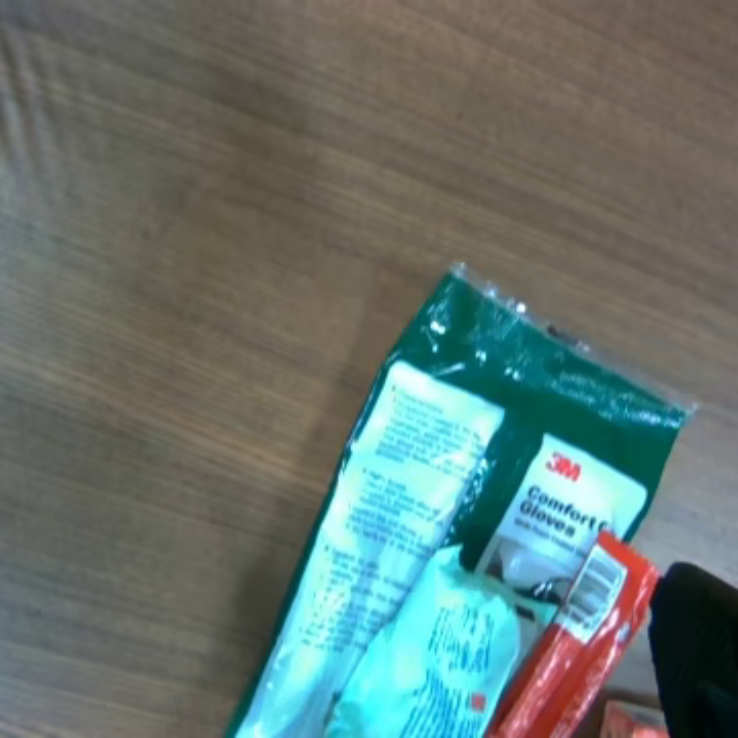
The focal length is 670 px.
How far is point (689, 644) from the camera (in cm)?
7.5
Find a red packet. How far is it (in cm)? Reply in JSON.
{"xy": [575, 659], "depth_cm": 23.8}
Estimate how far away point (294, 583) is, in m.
0.263
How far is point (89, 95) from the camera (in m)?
0.261
